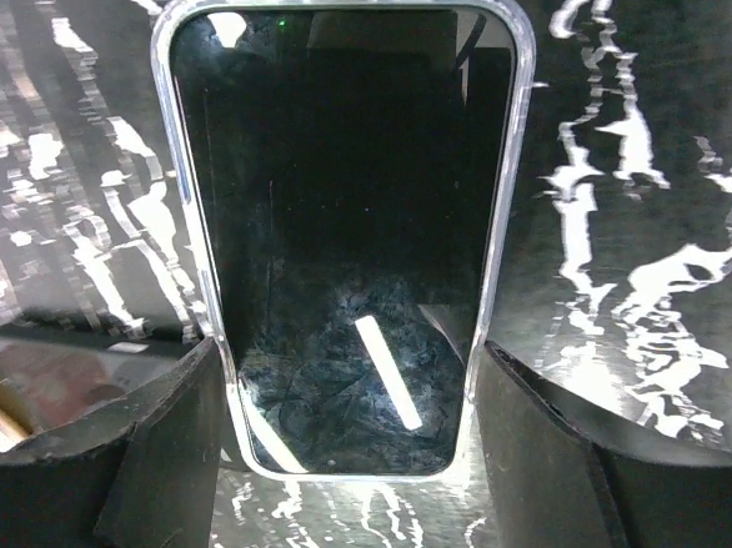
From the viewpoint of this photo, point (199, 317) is 206 millimeters away.
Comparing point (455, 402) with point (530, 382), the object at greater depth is point (455, 402).
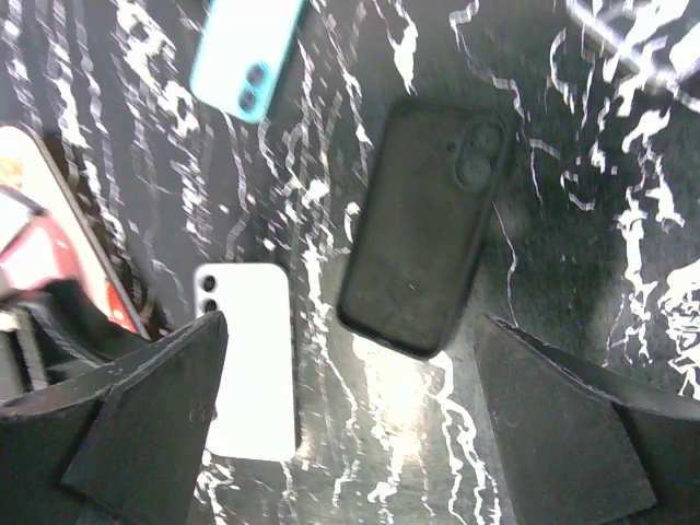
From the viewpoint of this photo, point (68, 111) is 392 millimeters away.
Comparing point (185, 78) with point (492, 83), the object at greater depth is point (185, 78).
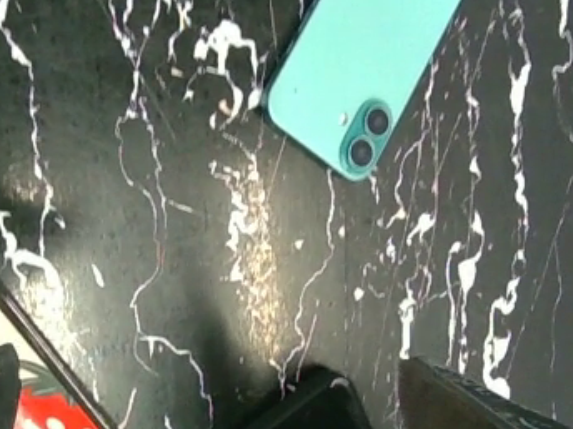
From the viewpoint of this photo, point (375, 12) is 326 millimeters away.
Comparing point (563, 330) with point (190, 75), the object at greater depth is point (563, 330).
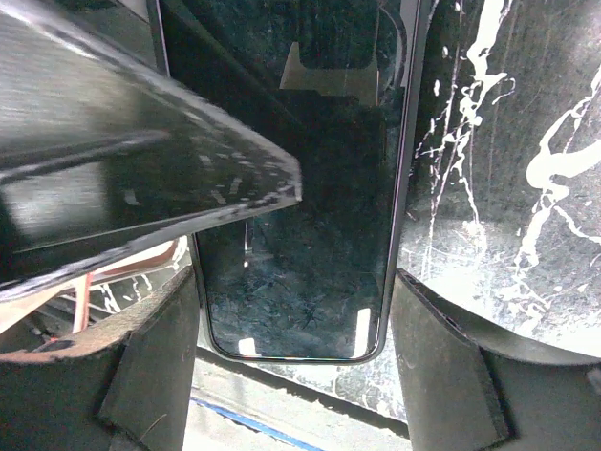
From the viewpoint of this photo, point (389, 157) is 115 millimeters away.
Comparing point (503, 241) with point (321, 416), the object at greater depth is point (321, 416).
